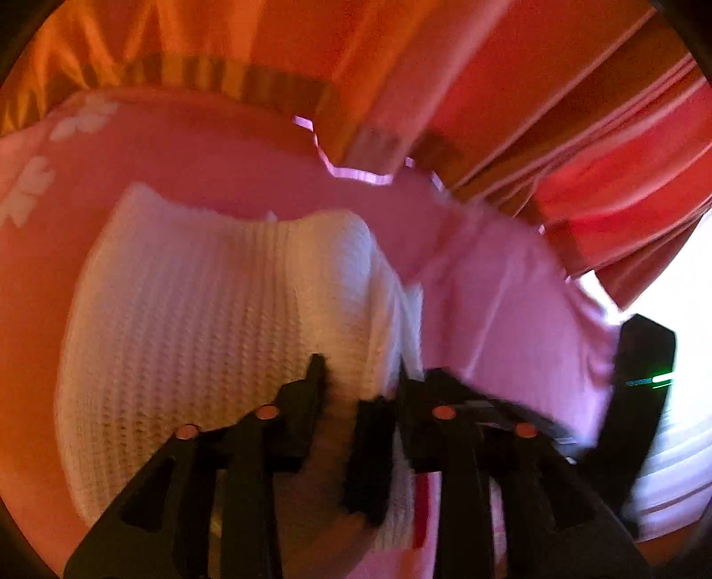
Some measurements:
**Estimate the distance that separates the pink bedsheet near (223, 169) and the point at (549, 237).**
28.1 inches

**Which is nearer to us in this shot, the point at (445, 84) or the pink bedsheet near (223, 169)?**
the point at (445, 84)

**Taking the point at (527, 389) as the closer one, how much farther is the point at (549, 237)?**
8.1 inches

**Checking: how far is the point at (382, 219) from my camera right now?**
12.9 inches

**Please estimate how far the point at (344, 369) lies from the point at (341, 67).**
12.7 inches

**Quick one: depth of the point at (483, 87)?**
9.3 inches

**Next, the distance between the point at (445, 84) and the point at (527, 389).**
17.5 inches

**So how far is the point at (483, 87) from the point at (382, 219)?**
8.7 inches

